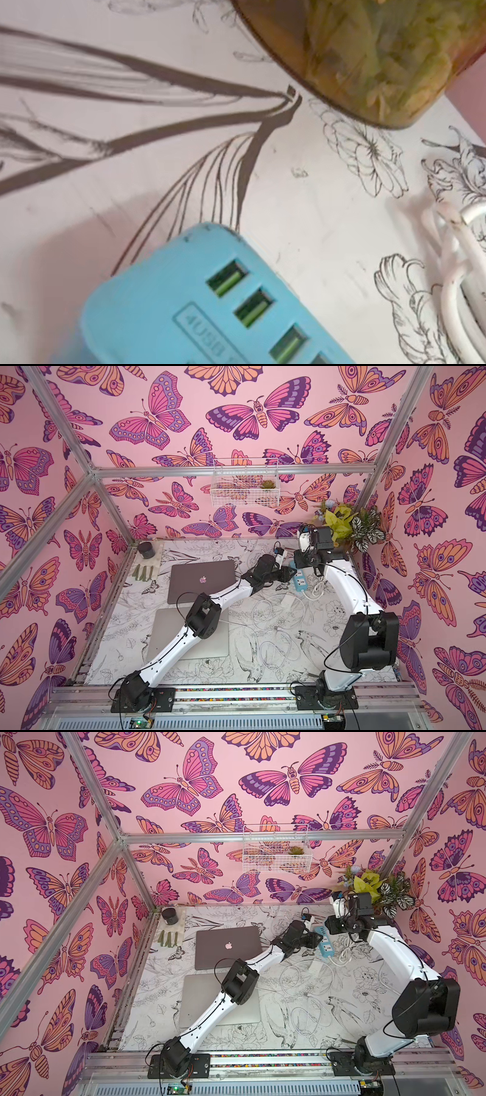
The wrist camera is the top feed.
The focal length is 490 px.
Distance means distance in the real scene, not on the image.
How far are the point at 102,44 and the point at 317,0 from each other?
9.7cm

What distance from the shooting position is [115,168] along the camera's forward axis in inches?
6.77

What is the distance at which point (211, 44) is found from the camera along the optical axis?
0.794 ft

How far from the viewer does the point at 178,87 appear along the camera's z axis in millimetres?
213

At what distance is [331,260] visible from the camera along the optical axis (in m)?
0.192

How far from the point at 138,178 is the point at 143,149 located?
1.2 cm

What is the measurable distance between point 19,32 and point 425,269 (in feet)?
0.583

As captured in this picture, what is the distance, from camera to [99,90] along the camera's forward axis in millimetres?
190

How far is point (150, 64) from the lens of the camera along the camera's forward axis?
213mm

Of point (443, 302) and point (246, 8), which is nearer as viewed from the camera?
point (443, 302)

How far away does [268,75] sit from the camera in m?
0.251

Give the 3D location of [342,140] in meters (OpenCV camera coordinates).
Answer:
(0.051, -0.019, 0.249)

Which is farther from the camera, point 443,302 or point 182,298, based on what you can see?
point 443,302

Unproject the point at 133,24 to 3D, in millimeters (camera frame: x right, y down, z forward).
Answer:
(-40, -57, 223)

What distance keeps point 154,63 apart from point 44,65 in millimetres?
42

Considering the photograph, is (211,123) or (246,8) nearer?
(211,123)

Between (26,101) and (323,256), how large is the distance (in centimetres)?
10.8

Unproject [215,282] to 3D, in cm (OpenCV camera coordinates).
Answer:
(-0.6, 2.3, 12.2)

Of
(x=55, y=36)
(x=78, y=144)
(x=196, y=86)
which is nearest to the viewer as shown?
(x=78, y=144)

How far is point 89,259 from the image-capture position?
0.485 feet

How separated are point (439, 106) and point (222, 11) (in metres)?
0.166

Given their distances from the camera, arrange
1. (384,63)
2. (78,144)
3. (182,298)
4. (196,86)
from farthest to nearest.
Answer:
(384,63) > (196,86) > (78,144) > (182,298)

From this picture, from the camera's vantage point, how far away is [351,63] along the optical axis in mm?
250
